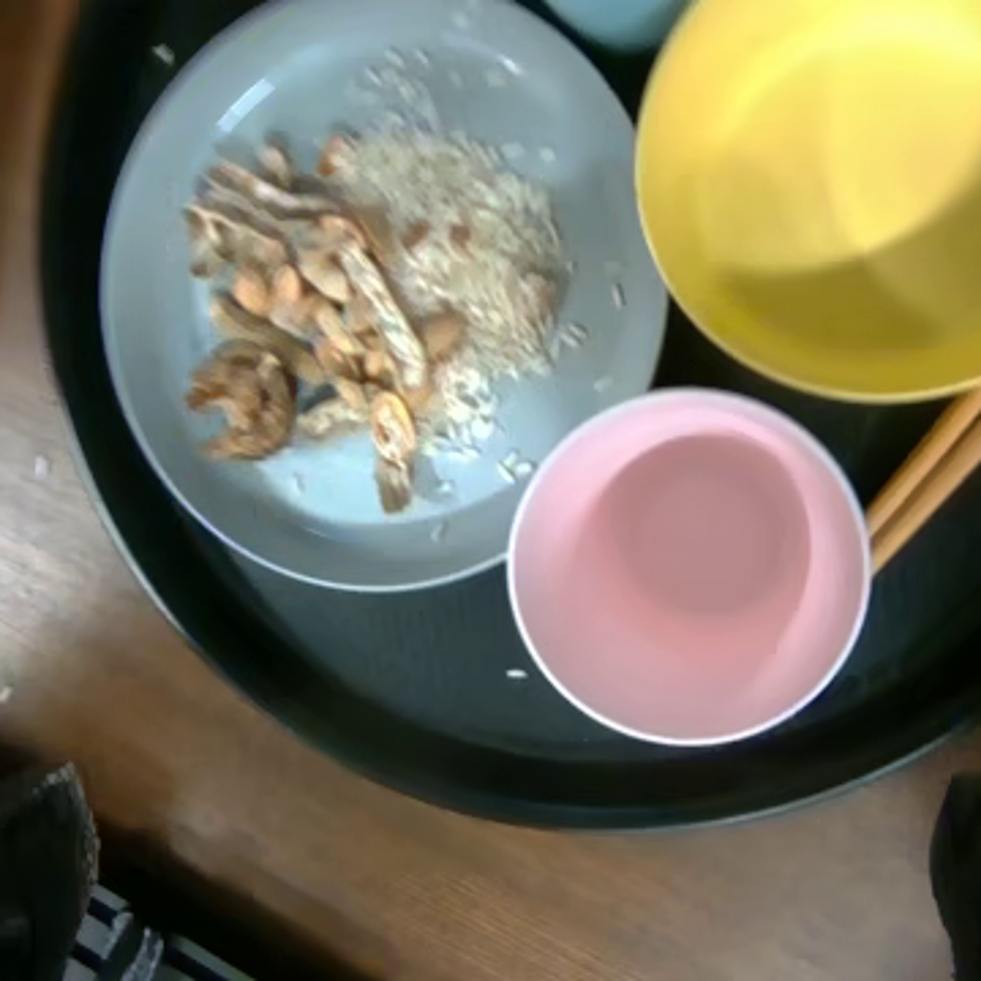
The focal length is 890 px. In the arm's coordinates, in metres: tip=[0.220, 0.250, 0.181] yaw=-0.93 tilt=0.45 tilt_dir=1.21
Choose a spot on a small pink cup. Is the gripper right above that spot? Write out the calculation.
Small pink cup: pixel (688, 549)
Where the gripper would land: (662, 574)
Error right in the image: about 0.007 m
Error up in the image: about 0.008 m
Image right, in the arm's axes = (cos(yaw), sin(yaw)) = (cos(-0.93), sin(-0.93)) = (0.598, -0.802)
Image up, in the arm's axes = (-sin(yaw), cos(yaw)) = (0.802, 0.598)
Move = error right * image right + error up * image up = 0.007 * (0.598, -0.802) + 0.008 * (0.802, 0.598) = (0.011, -0.001) m
New position = tip + move = (0.220, 0.250) + (0.011, -0.001) = (0.231, 0.249) m
Length of the move = sqrt(0.011^2 + (-0.001)^2) = 0.011 m
Lined up (within 0.02 m)? 0.011 < 0.02, so yes
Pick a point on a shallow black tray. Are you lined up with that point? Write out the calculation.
Shallow black tray: pixel (371, 668)
Where the gripper would land: (662, 574)
Error right in the image: about -0.098 m
Error up in the image: about -0.037 m
Image right, in the arm's axes = (cos(yaw), sin(yaw)) = (cos(-0.93), sin(-0.93)) = (0.598, -0.802)
Image up, in the arm's axes = (-sin(yaw), cos(yaw)) = (0.802, 0.598)
Move = error right * image right + error up * image up = -0.098 * (0.598, -0.802) + (-0.037) * (0.802, 0.598) = (-0.088, 0.056) m
New position = tip + move = (0.220, 0.250) + (-0.088, 0.056) = (0.132, 0.306) m
Length of the move = sqrt((-0.088)^2 + 0.056^2) = 0.104 m
Lined up (within 0.02 m)? 0.104 >= 0.02, so no
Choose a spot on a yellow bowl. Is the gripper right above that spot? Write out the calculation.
Yellow bowl: pixel (911, 151)
Where the gripper would land: (662, 574)
Error right in the image: about 0.067 m
Error up in the image: about 0.122 m
Image right, in the arm's axes = (cos(yaw), sin(yaw)) = (cos(-0.93), sin(-0.93)) = (0.598, -0.802)
Image up, in the arm's axes = (-sin(yaw), cos(yaw)) = (0.802, 0.598)
Move = error right * image right + error up * image up = 0.067 * (0.598, -0.802) + 0.122 * (0.802, 0.598) = (0.138, 0.019) m
New position = tip + move = (0.220, 0.250) + (0.138, 0.019) = (0.358, 0.269) m
Length of the move = sqrt(0.138^2 + 0.019^2) = 0.139 m
Lined up (within 0.02 m)? 0.139 >= 0.02, so no
